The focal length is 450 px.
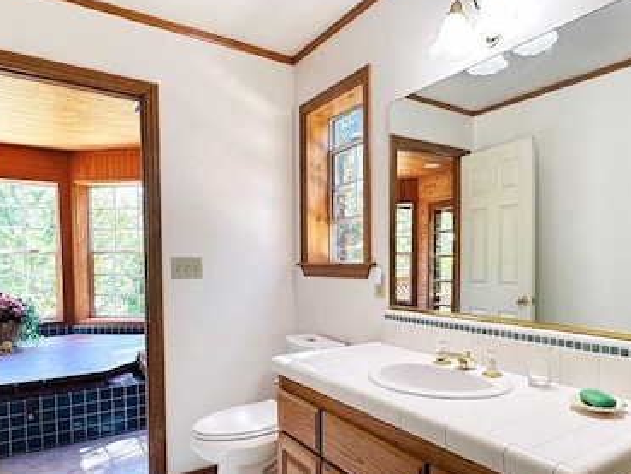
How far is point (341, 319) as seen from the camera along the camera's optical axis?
7.65 feet

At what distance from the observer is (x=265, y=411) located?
2.19 m

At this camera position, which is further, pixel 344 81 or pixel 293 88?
pixel 293 88

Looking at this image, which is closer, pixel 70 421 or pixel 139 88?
pixel 139 88

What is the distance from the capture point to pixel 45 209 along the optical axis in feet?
17.0

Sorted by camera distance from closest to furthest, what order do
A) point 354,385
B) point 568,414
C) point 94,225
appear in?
point 568,414, point 354,385, point 94,225

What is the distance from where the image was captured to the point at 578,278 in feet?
4.22

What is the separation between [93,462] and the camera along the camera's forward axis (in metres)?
2.79

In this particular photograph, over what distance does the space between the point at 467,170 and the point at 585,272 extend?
23.5 inches

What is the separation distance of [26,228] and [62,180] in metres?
0.61

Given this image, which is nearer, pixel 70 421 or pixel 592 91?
pixel 592 91

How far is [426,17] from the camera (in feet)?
6.15

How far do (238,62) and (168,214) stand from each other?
0.95 metres

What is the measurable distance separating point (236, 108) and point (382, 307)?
4.65 ft

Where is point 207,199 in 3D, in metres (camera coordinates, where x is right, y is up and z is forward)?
(-0.56, 0.19, 2.57)

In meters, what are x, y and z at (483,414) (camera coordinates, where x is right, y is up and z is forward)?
(0.40, -0.43, 1.00)

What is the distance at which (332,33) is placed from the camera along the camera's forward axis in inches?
97.6

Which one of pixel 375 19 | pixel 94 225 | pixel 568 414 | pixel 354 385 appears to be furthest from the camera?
pixel 94 225

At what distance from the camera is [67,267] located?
515 cm

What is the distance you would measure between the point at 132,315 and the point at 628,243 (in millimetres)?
4996

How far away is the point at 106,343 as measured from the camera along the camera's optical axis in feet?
14.9

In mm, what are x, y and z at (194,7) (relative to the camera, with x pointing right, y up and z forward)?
(-560, 1084, 2382)

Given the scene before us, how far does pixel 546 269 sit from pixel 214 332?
1.79 meters
